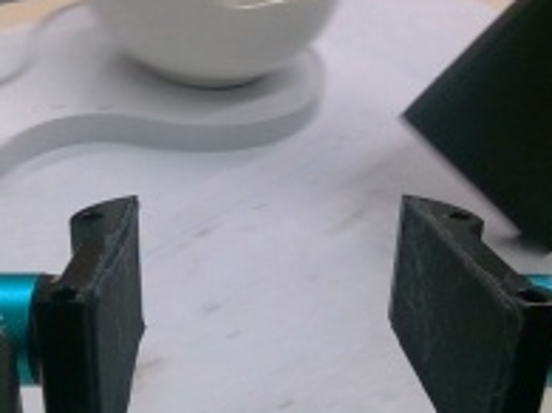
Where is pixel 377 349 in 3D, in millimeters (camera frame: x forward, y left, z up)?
(227, -37, -53)

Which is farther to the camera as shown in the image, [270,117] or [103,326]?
[270,117]

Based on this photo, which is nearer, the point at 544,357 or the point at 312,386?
the point at 544,357

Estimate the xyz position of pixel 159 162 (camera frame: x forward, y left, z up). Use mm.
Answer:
(291, 56, 21)

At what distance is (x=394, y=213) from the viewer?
297 millimetres

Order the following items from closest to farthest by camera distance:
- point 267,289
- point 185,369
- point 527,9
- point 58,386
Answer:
1. point 58,386
2. point 185,369
3. point 267,289
4. point 527,9

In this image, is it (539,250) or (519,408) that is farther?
(539,250)

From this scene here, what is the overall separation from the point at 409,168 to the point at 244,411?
18.0 cm

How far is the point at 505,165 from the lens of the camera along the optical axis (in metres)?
0.279

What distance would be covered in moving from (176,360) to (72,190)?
100mm

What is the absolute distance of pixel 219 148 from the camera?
1.005 feet

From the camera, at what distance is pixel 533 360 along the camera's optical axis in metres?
0.078

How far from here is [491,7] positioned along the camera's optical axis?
0.578 metres

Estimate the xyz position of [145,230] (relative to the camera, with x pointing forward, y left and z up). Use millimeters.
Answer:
(251, 54, -10)

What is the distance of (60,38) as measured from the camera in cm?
34.5

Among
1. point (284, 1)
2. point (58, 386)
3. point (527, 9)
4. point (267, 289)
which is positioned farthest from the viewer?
point (284, 1)

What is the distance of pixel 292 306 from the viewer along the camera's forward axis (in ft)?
0.771

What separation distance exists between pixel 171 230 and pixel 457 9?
1.296 feet

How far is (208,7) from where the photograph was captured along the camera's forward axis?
10.74 inches

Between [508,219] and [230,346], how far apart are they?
0.486 feet

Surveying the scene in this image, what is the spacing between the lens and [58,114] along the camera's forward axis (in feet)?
0.919

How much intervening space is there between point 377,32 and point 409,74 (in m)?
0.064

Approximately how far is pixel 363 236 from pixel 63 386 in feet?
0.701
